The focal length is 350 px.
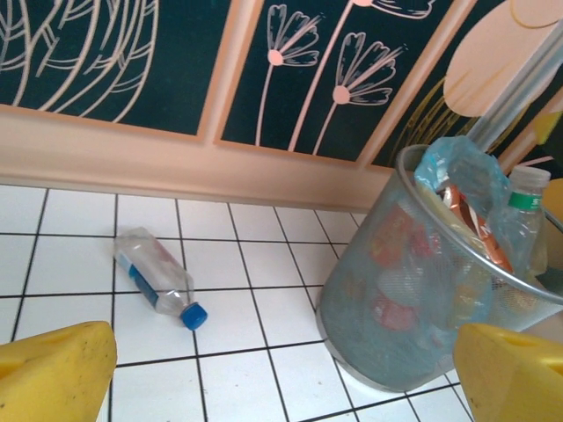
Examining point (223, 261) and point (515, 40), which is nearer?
point (223, 261)

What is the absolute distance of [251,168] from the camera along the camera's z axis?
0.693m

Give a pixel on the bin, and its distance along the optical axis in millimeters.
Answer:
(413, 299), 401 millimeters

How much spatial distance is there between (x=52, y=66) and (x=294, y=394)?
54.6 cm

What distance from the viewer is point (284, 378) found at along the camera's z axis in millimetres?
465

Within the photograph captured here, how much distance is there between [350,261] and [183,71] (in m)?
0.373

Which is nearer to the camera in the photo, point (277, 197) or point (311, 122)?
point (311, 122)

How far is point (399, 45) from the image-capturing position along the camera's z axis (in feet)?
1.951

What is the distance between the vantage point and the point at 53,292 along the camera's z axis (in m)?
0.434

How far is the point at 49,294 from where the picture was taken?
0.430m

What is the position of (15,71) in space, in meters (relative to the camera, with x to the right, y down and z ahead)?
(-0.353, -0.189, 0.461)

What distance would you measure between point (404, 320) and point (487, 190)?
0.220m

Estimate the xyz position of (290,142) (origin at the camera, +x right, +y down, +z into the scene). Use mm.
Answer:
(21, -136, 677)

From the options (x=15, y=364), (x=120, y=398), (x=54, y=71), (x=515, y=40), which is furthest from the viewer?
(x=515, y=40)

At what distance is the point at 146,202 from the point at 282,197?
292mm

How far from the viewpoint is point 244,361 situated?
0.461m

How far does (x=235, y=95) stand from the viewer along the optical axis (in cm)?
57.5

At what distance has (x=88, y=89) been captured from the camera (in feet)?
1.645
